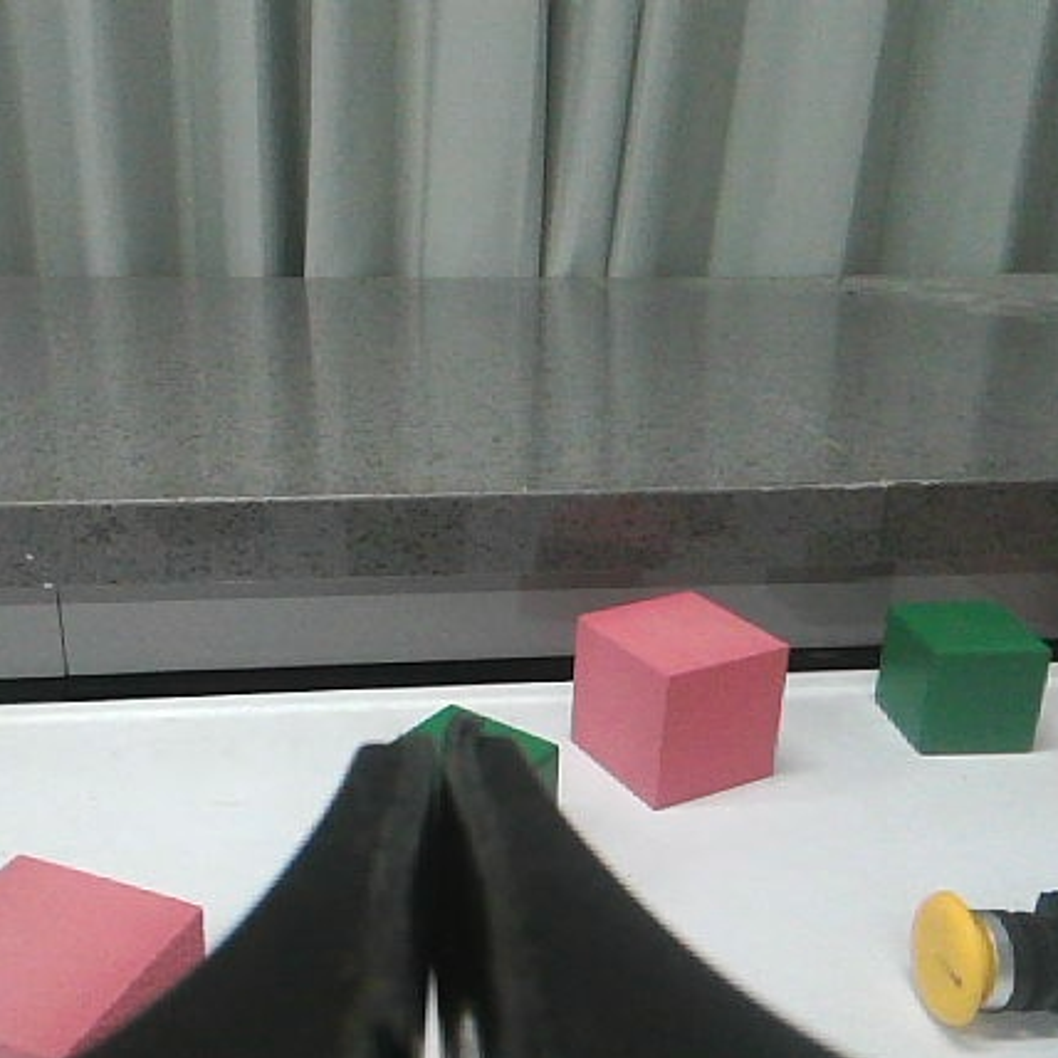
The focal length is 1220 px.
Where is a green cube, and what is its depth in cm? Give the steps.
Pixel: (962, 673)
Endpoints: (962, 601), (962, 752)
Size in the image = 752 - 601 = 151 px
Actual size ~ 6.5 cm
Depth = focal length * actual size / size in the image = 1220 * 6.5 / 151 = 52.5 cm
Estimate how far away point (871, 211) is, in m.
1.18
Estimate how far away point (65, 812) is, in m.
0.47
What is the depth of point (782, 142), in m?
1.13
